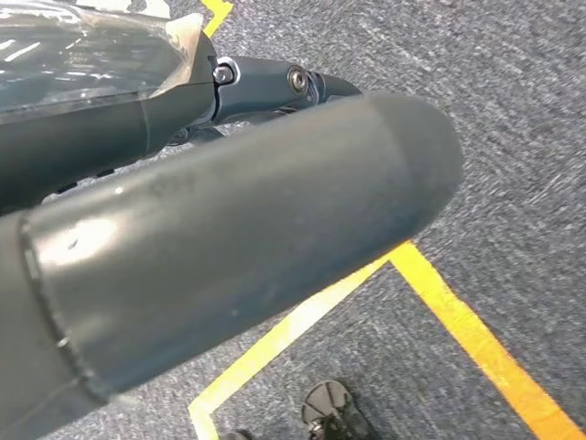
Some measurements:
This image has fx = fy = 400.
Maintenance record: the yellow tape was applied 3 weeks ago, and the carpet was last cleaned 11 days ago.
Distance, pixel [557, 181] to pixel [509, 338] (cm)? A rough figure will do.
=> 9
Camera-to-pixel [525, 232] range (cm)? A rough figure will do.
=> 23
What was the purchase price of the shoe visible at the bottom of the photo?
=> Cannot be determined from the photo.
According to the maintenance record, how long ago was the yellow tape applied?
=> The yellow tape was applied 3 weeks ago.
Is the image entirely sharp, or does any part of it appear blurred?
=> Parts of the image appear blurred, including areas of the floor.
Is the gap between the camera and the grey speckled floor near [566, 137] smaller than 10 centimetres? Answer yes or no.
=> no
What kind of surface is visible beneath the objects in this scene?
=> The surface is a grey, speckled floor that resembles carpet.
